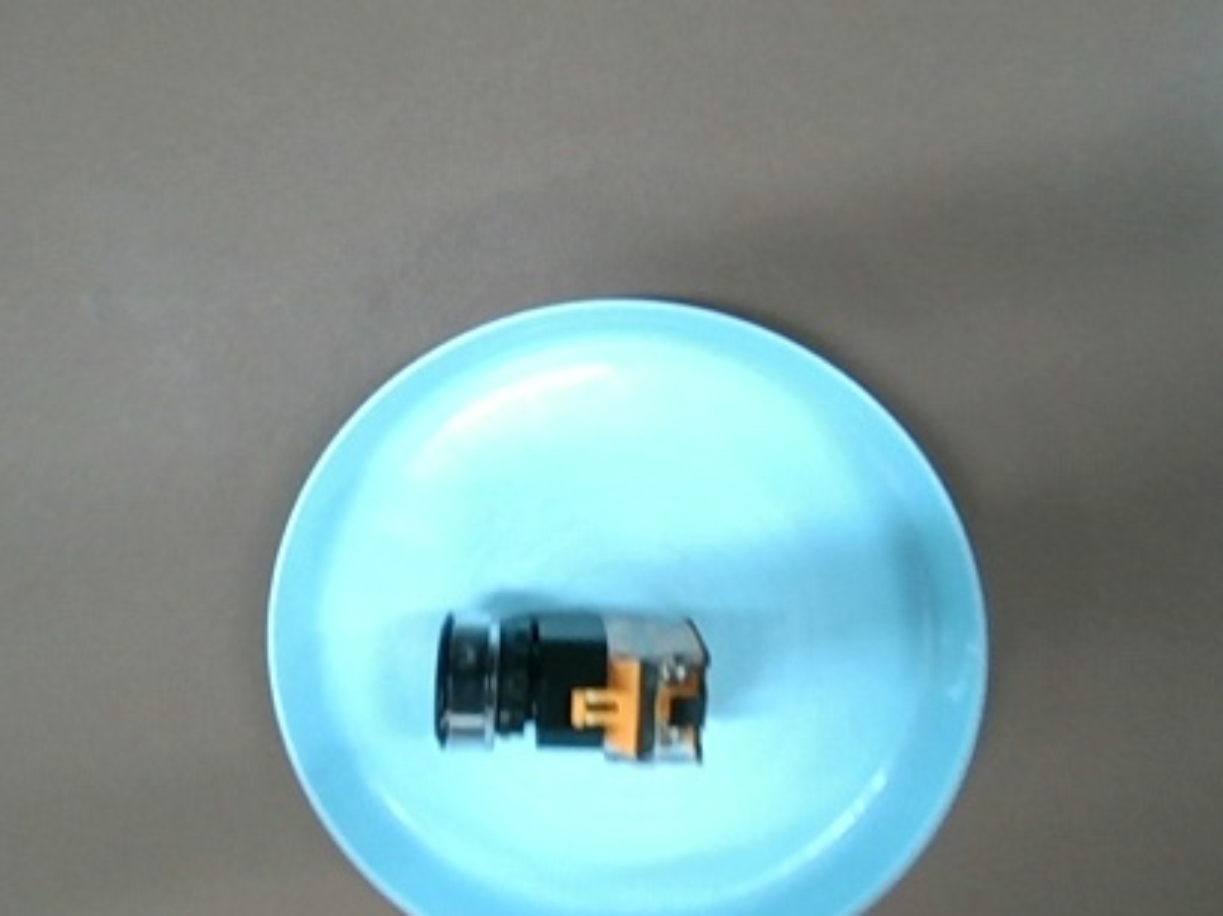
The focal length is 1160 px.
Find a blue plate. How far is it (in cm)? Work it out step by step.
Pixel: (611, 456)
Edge pixels: (269, 643), (986, 643)
Size in the image = 986 − 269 = 717 px
True size ≈ 18.4 cm
Depth = focal length × true size ÷ size in the image = 1160 × 18.4 ÷ 717 = 29.8 cm
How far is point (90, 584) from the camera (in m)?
0.33
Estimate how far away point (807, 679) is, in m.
0.31
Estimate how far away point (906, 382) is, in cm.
29.4
